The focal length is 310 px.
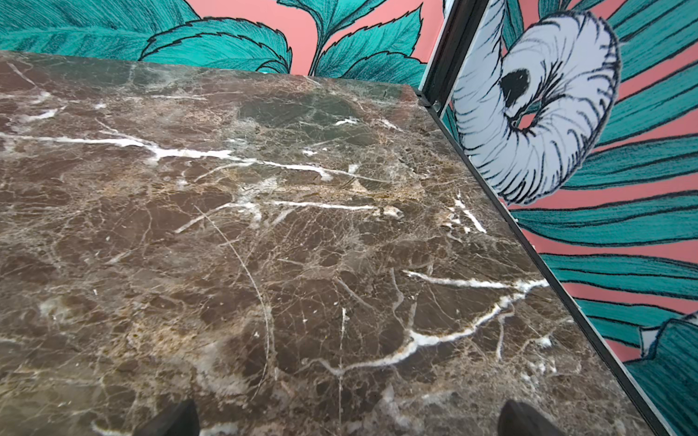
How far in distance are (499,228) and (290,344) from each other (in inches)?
7.97

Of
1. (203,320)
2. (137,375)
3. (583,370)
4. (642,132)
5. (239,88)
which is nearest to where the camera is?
(137,375)

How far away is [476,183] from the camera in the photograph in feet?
1.021

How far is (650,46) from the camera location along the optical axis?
24.8 cm

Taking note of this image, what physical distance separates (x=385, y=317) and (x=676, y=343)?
22.4 cm

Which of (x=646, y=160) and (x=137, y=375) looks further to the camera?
(x=646, y=160)

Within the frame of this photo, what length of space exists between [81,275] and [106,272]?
1.2cm

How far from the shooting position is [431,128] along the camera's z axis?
1.188 ft

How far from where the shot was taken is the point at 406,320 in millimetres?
195

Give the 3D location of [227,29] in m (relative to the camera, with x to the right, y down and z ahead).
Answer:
(-0.141, -0.202, 0.375)

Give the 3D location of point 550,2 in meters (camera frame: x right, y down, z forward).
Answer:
(0.198, -0.198, 0.326)

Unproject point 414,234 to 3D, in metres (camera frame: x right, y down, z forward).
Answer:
(0.052, 0.013, 0.247)

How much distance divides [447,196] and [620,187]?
13.7 centimetres

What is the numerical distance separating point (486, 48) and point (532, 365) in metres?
0.359

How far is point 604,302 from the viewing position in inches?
10.82

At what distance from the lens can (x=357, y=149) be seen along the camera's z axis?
309 mm

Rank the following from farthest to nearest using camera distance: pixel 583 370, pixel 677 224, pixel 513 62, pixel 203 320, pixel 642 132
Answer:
pixel 513 62 > pixel 642 132 > pixel 677 224 > pixel 583 370 > pixel 203 320

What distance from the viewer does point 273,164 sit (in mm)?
268

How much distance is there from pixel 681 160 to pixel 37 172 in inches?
17.66

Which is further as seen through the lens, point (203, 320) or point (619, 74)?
point (619, 74)

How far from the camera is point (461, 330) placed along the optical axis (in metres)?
0.198

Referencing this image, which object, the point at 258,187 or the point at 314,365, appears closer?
the point at 314,365

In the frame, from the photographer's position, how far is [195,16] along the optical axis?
36.0cm
